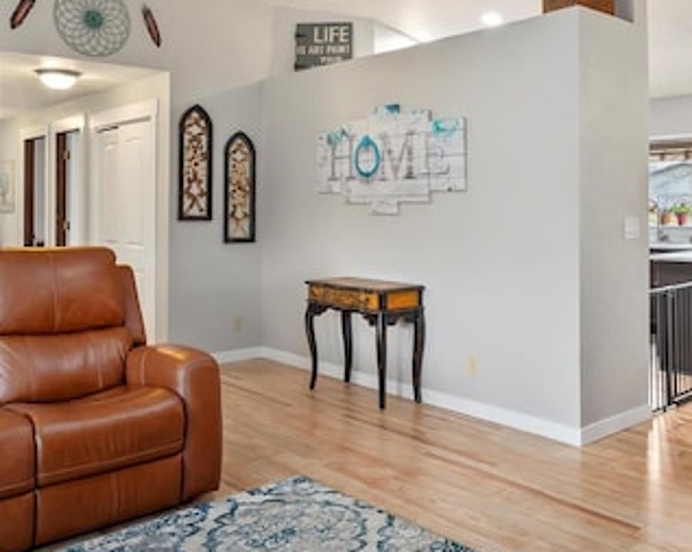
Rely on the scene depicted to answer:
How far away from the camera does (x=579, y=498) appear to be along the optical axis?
3.38 m

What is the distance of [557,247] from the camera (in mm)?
4140

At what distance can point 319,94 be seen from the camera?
5819 mm

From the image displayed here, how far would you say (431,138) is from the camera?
4838mm

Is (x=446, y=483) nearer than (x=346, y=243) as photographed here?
Yes

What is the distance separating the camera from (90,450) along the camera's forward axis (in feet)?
10.0

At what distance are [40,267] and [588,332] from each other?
2809 mm

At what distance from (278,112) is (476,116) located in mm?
2237

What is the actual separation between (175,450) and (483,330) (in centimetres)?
207

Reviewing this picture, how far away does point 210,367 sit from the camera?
3.44 m

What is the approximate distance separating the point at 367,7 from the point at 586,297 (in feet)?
11.8

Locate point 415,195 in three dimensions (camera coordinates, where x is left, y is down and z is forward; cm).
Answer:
(-47, -55, 502)

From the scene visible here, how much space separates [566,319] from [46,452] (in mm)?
2625

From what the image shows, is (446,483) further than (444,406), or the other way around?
(444,406)

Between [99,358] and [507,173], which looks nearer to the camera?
[99,358]

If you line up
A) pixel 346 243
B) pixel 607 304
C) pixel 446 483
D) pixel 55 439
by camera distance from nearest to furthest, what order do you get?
pixel 55 439 < pixel 446 483 < pixel 607 304 < pixel 346 243

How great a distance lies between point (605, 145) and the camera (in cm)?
414

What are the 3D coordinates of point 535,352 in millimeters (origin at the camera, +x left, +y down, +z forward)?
(-1084, 421, 4335)

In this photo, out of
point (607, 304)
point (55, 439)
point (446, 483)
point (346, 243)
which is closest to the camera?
point (55, 439)

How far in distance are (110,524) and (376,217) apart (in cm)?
284

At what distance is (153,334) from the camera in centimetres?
616

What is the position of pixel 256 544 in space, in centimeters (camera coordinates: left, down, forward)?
(33, 100, 302)

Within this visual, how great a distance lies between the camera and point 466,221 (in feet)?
15.4
